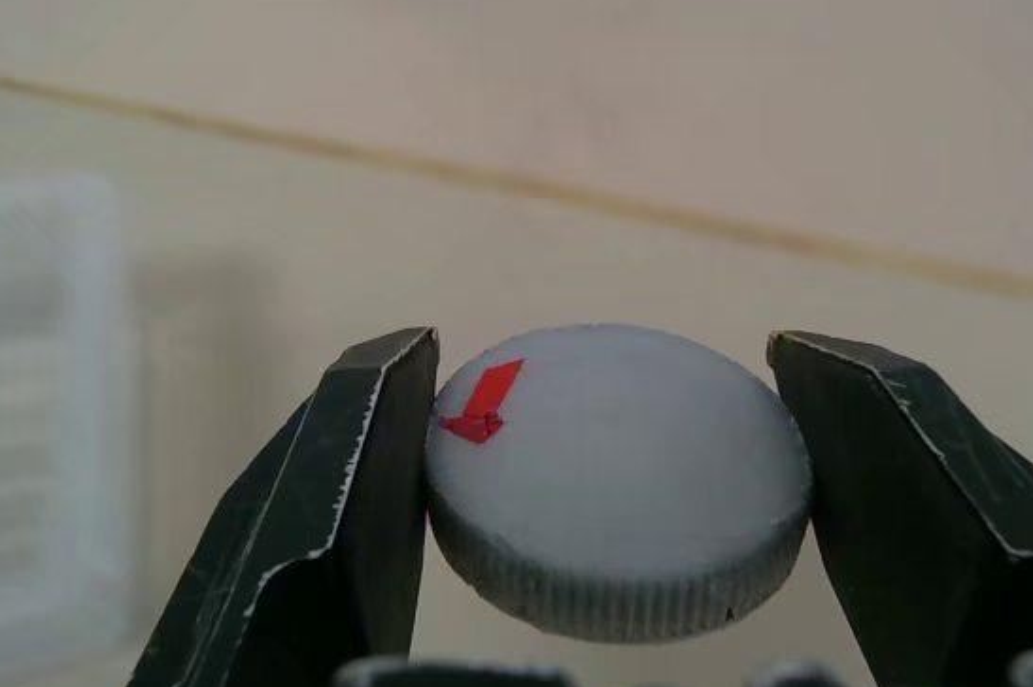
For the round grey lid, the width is 0.04 m.
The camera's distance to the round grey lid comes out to 0.08 m.
